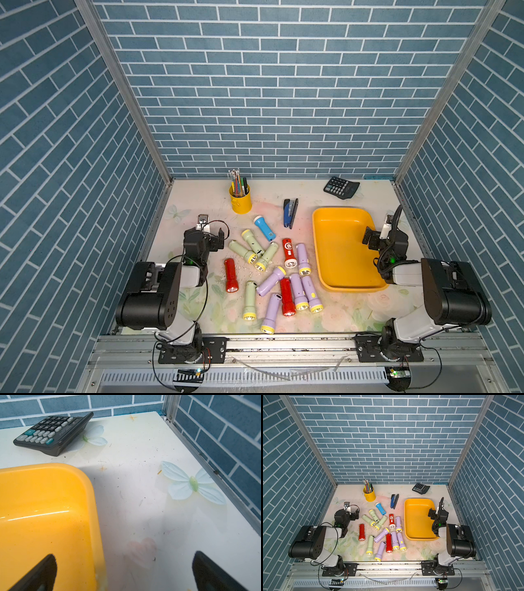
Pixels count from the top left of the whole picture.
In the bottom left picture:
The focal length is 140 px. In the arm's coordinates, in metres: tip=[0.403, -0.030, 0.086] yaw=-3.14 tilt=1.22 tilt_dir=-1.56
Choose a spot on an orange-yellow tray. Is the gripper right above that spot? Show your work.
Orange-yellow tray: at (7, 500)
Where the gripper would land: (122, 580)
Offset right in the image ≈ -0.145 m
Offset up in the image ≈ 0.070 m
Image right, in the arm's axes = (cos(yaw), sin(yaw)) = (cos(-3.14), sin(-3.14)) = (-1.000, -0.002)
Image up, in the arm's axes = (-sin(yaw), cos(yaw)) = (0.002, -1.000)
Move = offset right * image right + offset up * image up = -0.145 * (-1.000, -0.002) + 0.070 * (0.002, -1.000) = (0.145, -0.070) m
Target = tip + move = (0.403, -0.030) + (0.145, -0.070) = (0.548, -0.100) m
Distance to move = sqrt(0.145^2 + (-0.070)^2) = 0.161 m
Lined up (within 0.02 m)? 0.161 >= 0.02, so no
